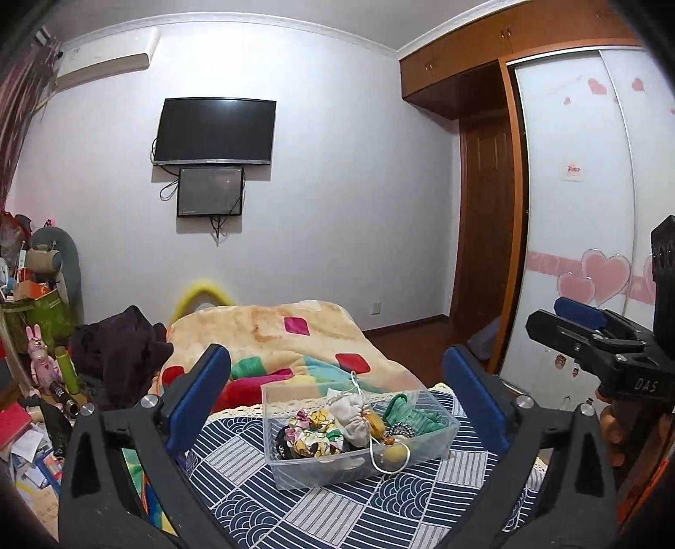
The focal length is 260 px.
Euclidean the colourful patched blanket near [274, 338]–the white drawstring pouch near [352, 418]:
0.52 m.
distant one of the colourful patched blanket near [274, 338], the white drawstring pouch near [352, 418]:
The colourful patched blanket.
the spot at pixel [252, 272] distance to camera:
1.55 m.
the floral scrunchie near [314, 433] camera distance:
0.27 m.
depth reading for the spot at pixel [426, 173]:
2.01 m.
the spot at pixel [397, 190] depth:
1.91 m.
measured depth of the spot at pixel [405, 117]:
1.82 m.
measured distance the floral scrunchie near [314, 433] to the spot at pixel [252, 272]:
1.39 m.
